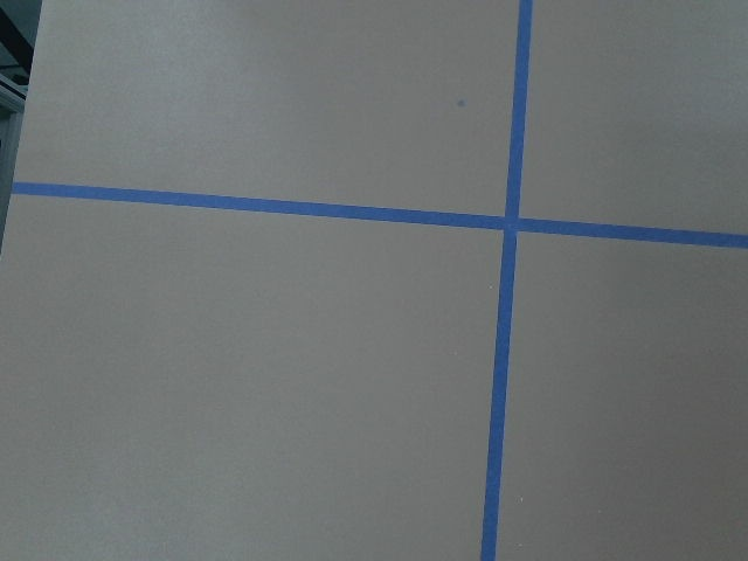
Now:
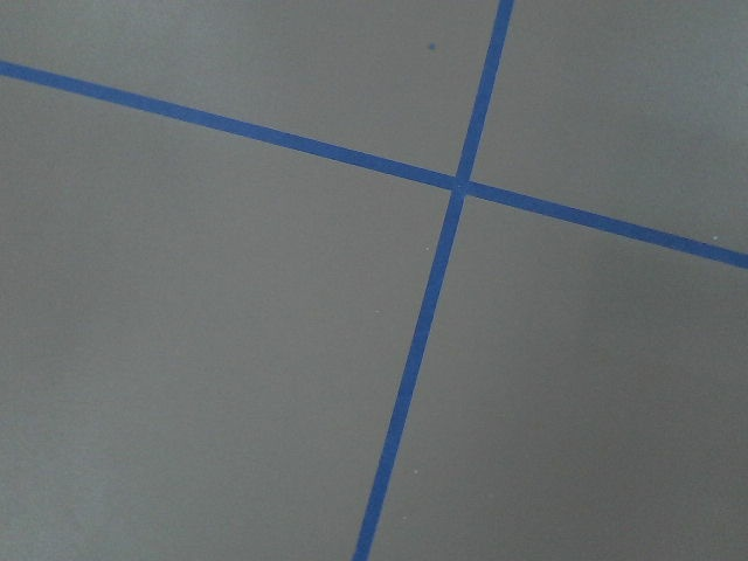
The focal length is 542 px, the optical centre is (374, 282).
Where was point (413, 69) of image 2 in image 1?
[448, 126]
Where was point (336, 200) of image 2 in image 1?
[399, 257]
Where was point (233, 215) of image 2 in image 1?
[309, 287]
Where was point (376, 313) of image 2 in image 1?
[455, 355]
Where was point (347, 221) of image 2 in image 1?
[413, 274]
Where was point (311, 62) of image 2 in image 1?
[355, 138]
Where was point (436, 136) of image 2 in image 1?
[480, 182]
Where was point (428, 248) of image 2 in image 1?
[492, 286]
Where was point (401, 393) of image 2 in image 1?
[492, 426]
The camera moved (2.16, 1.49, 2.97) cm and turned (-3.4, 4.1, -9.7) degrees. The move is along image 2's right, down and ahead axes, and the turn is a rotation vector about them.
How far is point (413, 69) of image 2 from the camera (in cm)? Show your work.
Match in image 1: (448, 126)
Lens distortion: small
Corrected for the turn = (448, 126) rotated by (3.4, -4.1, 9.7) degrees = (438, 104)
Disparity in y = 104 - 69 = 35 px
Pixels from centre = 104 - 282 = -178 px
Depth = (focal length · move down - pixels from centre · move ahead) / disparity = (542 · 1.49 - (-178) · 2.97) / 35 = (807.58 - (-528.66)) / 35 = 1336.24 / 35 = 38.2 cm
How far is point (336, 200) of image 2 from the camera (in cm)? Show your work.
Match in image 1: (399, 257)
Lens distortion: small
Corrected for the turn = (399, 257) rotated by (3.4, -4.1, 9.7) degrees = (367, 226)
Disparity in x = 367 - 336 = 31 px
Pixels from centre = 367 - 374 = -7 px
Depth = (focal length · move right - pixels from centre · move ahead) / disparity = (542 · 2.16 - (-7) · 2.97) / 31 = (1170.72 - (-20.79)) / 31 = 1191.51 / 31 = 38.4 cm
